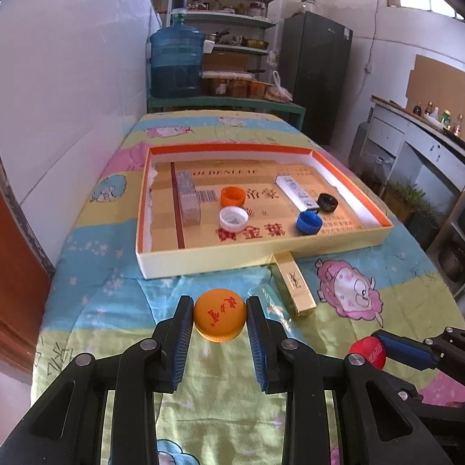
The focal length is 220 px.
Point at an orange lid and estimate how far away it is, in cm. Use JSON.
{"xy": [220, 313], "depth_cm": 11.4}
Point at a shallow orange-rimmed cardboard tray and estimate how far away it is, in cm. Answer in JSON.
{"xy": [228, 252], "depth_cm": 17.9}
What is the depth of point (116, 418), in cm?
4.2
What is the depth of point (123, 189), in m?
0.280
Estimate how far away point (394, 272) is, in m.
0.211
